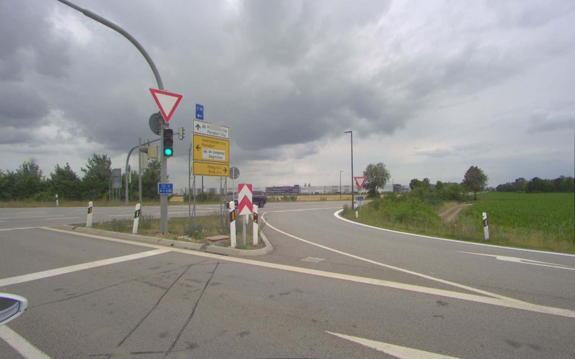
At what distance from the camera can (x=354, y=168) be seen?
2594 centimetres

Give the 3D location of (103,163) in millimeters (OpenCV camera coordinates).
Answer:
(-25969, -2902, 41335)

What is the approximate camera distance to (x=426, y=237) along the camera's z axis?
11.2m

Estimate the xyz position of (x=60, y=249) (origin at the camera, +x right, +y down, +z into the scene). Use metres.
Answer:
(-5.66, 1.54, 7.32)

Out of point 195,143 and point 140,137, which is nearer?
point 195,143

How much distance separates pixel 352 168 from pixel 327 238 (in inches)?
698

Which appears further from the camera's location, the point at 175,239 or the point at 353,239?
the point at 353,239

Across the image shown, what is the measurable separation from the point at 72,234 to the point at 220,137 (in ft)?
21.9

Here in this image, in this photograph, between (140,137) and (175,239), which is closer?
(175,239)

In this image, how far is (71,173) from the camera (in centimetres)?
3959

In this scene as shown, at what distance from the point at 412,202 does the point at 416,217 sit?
438cm

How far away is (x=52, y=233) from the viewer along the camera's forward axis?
9974mm

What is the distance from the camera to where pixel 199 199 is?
43.8m

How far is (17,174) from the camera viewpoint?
121ft

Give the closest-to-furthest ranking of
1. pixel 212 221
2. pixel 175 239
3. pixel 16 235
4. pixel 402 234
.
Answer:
pixel 175 239 → pixel 16 235 → pixel 402 234 → pixel 212 221

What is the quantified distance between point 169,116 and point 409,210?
15.2 meters

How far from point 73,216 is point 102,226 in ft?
20.4

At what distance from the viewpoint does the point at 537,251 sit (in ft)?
27.6

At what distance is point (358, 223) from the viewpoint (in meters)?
17.2

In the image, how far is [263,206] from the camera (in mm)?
31197

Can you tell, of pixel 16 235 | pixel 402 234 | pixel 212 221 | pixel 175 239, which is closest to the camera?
pixel 175 239

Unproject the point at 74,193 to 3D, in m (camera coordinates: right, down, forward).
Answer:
(-28.00, 1.07, 38.59)

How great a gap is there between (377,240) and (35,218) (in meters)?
16.3
